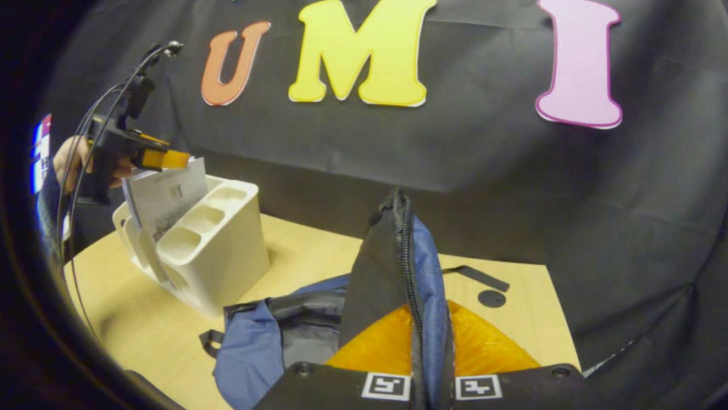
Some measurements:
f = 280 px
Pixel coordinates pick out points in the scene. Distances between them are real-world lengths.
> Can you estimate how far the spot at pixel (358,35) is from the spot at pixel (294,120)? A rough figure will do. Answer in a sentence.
The vector from the spot at pixel (294,120) to the spot at pixel (358,35) has a length of 11 inches.
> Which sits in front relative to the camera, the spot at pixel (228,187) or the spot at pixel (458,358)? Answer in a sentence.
Between the spot at pixel (228,187) and the spot at pixel (458,358), the one that comes first in depth is the spot at pixel (458,358).
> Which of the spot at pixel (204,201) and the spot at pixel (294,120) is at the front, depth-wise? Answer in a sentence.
Between the spot at pixel (294,120) and the spot at pixel (204,201), the nearer to the camera turns out to be the spot at pixel (204,201).
